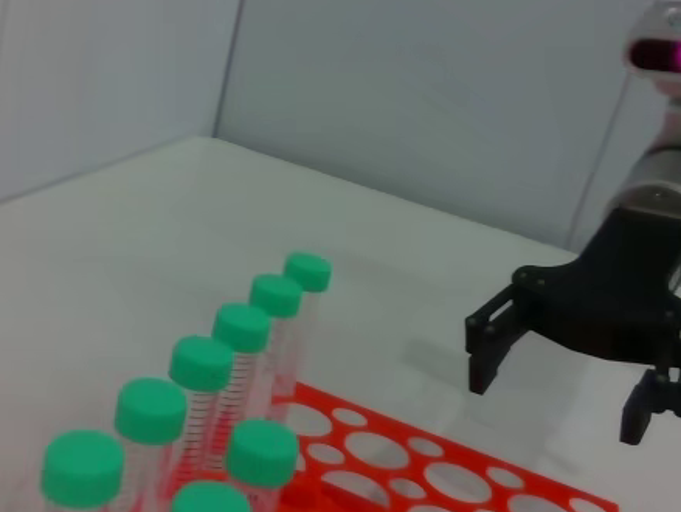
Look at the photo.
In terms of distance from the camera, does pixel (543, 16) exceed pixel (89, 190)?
Yes
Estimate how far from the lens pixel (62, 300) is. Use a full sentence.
Seen from the camera, pixel (62, 300) lies at a depth of 22.5 in.
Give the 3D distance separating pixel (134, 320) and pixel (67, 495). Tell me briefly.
Straight-line distance, pixel (134, 320) to pixel (67, 495): 13.1 in.
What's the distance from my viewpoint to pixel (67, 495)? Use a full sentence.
The distance between the lens and pixel (67, 495) is 9.6 in.
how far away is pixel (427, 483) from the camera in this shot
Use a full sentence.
The camera's distance to pixel (427, 483) comes out to 15.7 in.
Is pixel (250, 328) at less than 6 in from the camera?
No
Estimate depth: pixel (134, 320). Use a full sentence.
Seen from the camera, pixel (134, 320) lies at a depth of 22.5 in.
